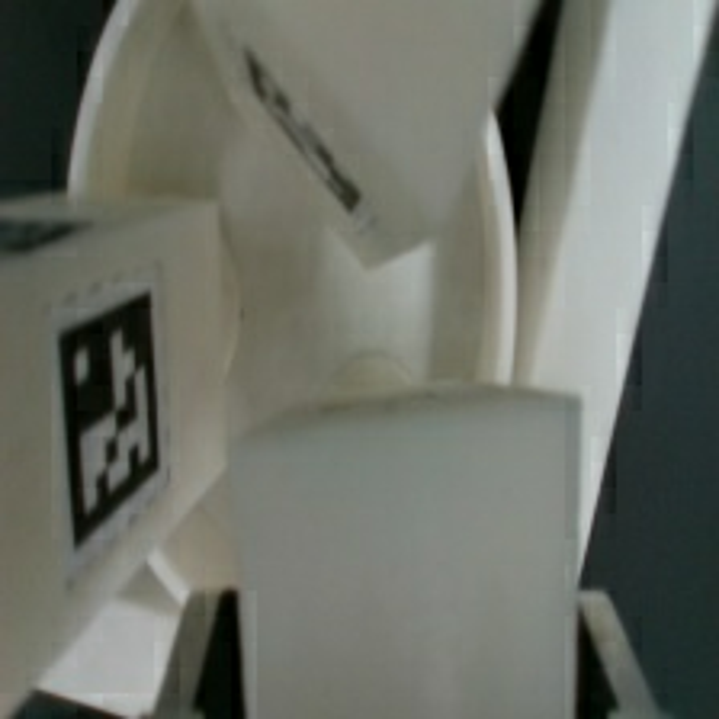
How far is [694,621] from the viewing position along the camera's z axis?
0.161m

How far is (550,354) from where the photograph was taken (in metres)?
0.115

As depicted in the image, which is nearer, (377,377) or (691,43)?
(691,43)

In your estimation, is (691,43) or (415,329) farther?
(415,329)

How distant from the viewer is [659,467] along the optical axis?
152 mm

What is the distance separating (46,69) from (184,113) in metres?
0.041

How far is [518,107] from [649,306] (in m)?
0.050

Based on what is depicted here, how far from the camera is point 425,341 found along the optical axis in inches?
5.44

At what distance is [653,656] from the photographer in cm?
16.3

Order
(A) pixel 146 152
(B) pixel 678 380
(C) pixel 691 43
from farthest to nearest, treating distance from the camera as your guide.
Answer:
(B) pixel 678 380 → (A) pixel 146 152 → (C) pixel 691 43

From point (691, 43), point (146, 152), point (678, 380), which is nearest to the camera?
point (691, 43)

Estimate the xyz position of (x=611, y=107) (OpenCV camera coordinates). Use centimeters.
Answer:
(5.1, -2.9, 10.5)

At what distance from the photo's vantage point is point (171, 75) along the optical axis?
124 millimetres

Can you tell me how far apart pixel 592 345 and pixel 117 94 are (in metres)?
0.112

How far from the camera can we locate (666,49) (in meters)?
0.103

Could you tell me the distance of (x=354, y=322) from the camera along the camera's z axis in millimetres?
140

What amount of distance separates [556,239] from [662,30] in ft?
0.099

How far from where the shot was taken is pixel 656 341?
0.145 m

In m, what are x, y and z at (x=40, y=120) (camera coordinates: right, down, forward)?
(-0.088, -0.035, 0.137)

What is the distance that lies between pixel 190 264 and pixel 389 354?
0.182 feet

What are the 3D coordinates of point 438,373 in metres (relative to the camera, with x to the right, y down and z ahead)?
(0.020, 0.003, 0.138)

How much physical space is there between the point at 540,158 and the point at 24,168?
13.8cm

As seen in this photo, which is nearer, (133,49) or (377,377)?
(133,49)
